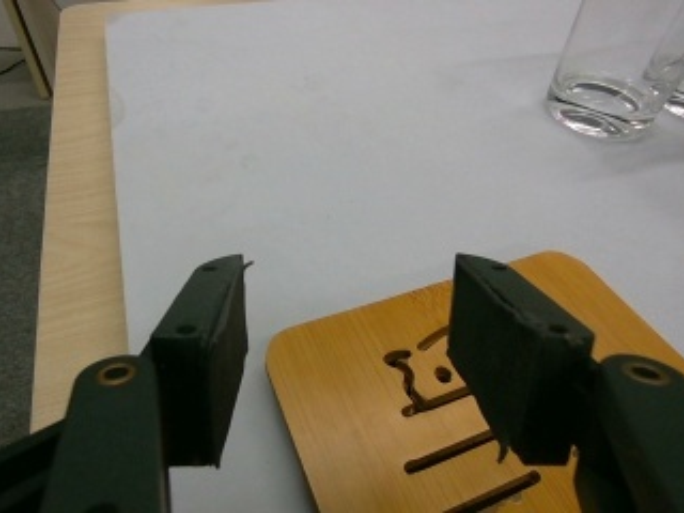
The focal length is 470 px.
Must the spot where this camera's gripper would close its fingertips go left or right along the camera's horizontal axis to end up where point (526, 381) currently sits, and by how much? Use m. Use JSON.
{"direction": "right", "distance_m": 0.027}

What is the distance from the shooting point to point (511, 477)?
5.48 inches

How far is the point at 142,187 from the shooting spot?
0.230m

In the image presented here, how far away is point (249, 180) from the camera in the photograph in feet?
0.787

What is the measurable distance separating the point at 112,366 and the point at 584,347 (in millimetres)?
72

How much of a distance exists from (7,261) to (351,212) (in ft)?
3.582

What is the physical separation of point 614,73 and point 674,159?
66mm

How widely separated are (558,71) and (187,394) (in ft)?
1.034

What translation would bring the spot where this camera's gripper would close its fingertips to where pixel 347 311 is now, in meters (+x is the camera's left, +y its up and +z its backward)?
(0.000, -0.013, -0.060)

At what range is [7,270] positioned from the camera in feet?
3.239

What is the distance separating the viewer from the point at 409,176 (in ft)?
0.833

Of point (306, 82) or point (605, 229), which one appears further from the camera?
point (306, 82)

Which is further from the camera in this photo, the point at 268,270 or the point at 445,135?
the point at 445,135

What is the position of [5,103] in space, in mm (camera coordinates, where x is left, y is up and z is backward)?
(1125, 512, -1466)

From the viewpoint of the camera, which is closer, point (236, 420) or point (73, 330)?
point (236, 420)

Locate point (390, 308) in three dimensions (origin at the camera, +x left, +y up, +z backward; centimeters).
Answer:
(-1.8, -2.0, -17.7)

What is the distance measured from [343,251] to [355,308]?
4.2cm

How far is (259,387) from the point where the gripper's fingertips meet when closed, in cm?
6.8

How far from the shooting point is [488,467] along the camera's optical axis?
0.461ft

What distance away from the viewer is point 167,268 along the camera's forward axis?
195mm

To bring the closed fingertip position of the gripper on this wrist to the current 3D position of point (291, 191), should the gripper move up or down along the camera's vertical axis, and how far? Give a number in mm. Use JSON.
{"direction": "up", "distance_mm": 41}

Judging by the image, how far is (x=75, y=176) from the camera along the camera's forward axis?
0.260 metres

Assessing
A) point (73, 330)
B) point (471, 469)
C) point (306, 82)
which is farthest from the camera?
point (306, 82)

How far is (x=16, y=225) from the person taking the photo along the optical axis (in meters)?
1.083

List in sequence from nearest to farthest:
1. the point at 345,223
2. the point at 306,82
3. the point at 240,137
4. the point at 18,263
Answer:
the point at 345,223, the point at 240,137, the point at 306,82, the point at 18,263

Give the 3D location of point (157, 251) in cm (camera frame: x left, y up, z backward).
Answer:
(8.2, 0.2, -20.0)

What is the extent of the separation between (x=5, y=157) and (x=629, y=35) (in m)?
1.526
